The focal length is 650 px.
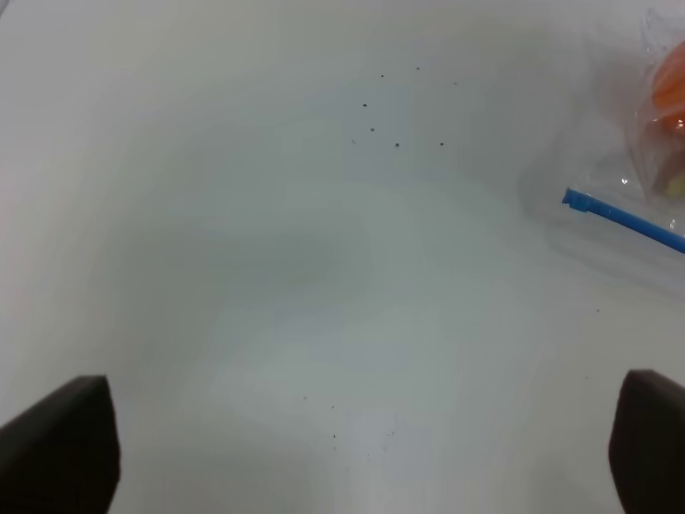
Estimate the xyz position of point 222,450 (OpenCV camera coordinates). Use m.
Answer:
(-0.056, 0.092, 0.308)

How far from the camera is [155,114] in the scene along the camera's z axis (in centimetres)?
38.7

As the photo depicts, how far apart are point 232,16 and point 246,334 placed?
0.212 meters

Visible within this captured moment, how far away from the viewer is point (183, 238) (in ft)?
1.162

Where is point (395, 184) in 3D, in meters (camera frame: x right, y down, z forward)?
(0.031, -0.039, 0.368)

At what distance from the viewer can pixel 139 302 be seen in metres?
0.339

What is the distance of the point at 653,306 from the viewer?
13.28 inches

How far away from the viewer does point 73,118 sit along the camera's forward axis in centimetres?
38.5

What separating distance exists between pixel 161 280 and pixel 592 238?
23.2 centimetres

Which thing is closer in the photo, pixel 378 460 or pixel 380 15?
pixel 378 460

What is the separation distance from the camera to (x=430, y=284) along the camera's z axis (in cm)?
34.3

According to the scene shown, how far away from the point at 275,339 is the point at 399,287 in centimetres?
7.0

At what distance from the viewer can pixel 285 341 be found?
33.0 centimetres

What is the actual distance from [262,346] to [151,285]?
0.225ft

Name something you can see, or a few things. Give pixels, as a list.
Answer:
- orange [670,86]

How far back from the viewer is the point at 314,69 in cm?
40.2
